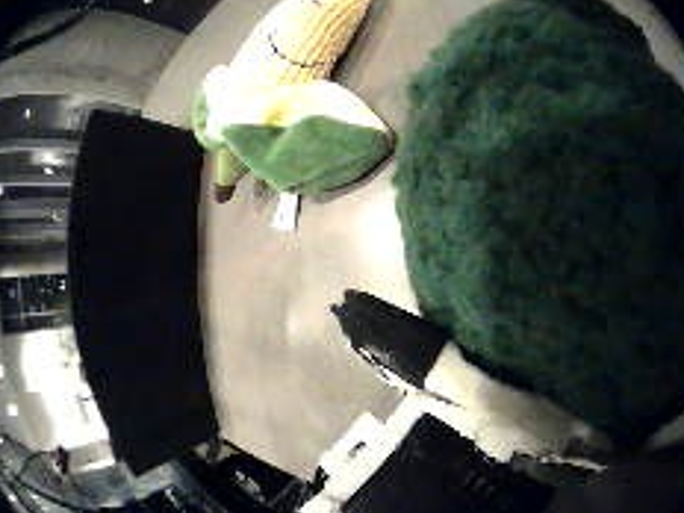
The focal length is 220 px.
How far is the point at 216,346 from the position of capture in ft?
0.692

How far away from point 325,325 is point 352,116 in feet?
0.403

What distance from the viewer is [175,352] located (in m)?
0.194

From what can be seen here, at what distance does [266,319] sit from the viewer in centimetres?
16.7

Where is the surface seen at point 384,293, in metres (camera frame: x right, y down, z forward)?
(0.023, 0.020, 0.118)

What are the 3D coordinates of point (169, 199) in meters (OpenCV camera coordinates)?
(-0.181, -0.063, 0.193)

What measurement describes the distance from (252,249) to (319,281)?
7.3 cm

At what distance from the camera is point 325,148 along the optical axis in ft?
0.340

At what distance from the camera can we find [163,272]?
189mm

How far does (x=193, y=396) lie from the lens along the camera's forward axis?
0.204 m

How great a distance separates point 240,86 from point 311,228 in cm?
10.0

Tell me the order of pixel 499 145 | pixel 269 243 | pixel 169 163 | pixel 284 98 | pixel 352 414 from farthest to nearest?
1. pixel 169 163
2. pixel 269 243
3. pixel 352 414
4. pixel 284 98
5. pixel 499 145

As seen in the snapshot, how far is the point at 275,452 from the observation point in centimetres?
16.9

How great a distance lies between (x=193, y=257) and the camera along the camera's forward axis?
0.223m

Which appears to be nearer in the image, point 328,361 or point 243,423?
point 328,361

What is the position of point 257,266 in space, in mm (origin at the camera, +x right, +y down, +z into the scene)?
(-68, 8, 172)

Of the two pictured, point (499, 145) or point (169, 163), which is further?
point (169, 163)

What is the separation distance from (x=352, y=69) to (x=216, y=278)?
21.9cm

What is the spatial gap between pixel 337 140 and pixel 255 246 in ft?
0.362

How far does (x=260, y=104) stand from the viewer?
0.343 ft

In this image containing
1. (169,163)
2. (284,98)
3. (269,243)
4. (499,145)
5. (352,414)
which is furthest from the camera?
(169,163)

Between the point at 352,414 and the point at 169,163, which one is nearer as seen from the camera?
the point at 352,414

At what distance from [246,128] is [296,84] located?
3.8 cm
